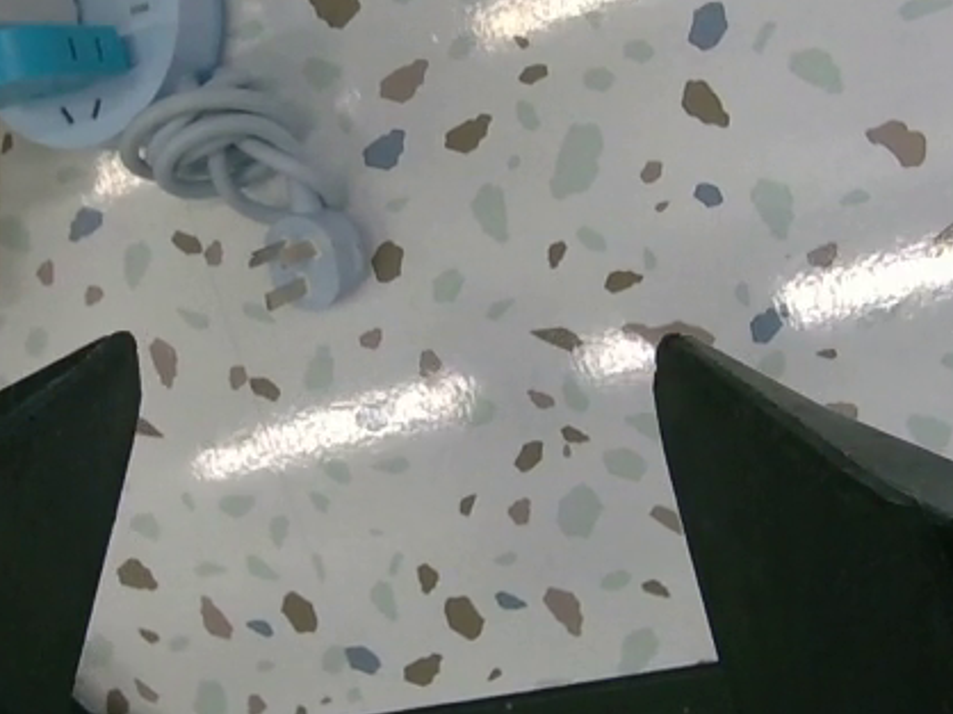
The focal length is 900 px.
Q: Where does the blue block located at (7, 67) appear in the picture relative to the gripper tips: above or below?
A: above
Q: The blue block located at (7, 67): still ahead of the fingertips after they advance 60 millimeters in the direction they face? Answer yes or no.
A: yes
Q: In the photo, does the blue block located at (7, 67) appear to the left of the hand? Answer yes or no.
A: yes
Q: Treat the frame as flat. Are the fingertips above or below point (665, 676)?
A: above
